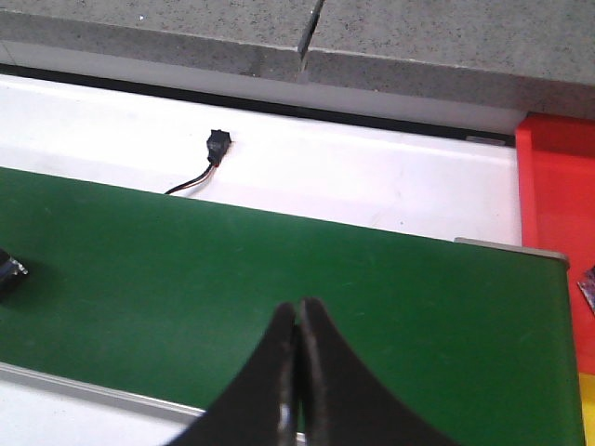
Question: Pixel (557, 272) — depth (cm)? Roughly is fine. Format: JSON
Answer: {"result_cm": 32}

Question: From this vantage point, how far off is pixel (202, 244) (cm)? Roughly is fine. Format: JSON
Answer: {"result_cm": 34}

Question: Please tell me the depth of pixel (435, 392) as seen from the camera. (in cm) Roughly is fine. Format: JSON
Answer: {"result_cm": 28}

